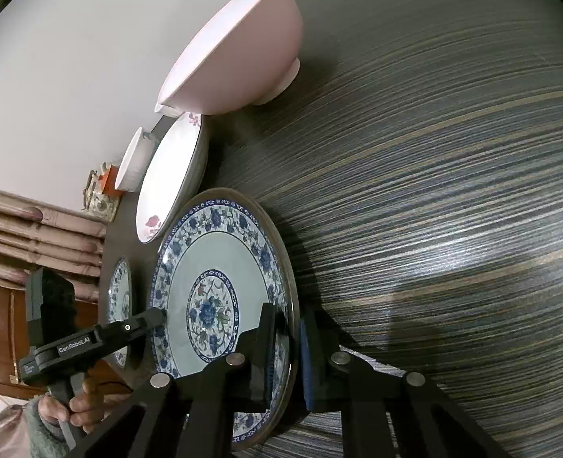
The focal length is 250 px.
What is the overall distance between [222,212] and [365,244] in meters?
0.095

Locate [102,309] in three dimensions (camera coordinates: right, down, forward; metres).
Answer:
(-0.486, 0.208, 0.505)

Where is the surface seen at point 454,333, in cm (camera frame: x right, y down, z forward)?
(6.9, 4.0, 7.3)

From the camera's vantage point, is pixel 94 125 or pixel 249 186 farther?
pixel 94 125

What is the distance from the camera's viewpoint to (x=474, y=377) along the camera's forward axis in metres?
0.060

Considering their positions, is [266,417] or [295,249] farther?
[295,249]

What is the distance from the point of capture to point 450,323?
0.076 metres

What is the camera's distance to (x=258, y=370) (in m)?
0.068

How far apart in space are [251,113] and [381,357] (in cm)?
21.6

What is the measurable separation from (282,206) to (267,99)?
0.102 m

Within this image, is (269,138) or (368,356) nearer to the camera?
(368,356)

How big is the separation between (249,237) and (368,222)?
0.067m

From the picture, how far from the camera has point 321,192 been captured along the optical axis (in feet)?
0.451

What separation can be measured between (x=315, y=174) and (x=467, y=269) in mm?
99

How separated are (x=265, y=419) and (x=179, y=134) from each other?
1.017 feet

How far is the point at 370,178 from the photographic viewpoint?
119mm

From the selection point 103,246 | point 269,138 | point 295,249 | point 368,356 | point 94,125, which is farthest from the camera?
point 103,246

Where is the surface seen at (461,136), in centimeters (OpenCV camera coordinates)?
(8.7, -4.7, 8.9)

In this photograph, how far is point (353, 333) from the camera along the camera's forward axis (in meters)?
0.102

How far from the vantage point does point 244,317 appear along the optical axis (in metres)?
0.137

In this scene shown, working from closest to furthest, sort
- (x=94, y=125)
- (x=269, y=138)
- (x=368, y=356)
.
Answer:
(x=368, y=356), (x=269, y=138), (x=94, y=125)

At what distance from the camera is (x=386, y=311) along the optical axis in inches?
3.77

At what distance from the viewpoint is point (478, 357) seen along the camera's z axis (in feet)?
0.205
